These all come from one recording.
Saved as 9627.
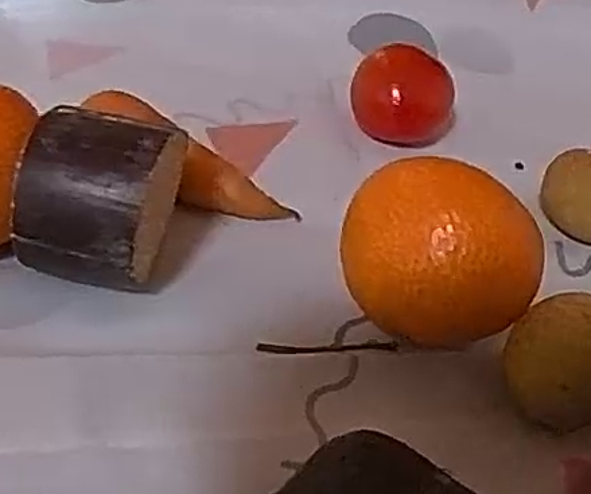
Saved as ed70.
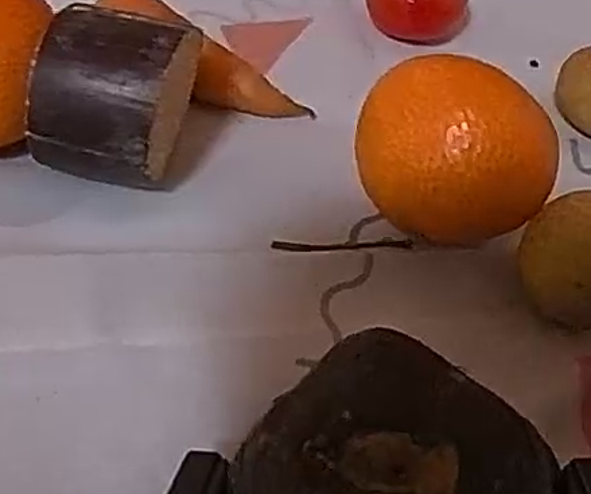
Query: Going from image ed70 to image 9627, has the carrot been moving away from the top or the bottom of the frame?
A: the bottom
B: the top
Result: B
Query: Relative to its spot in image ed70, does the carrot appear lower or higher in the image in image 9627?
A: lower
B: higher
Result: A
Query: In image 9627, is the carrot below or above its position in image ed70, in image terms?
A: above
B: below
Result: B
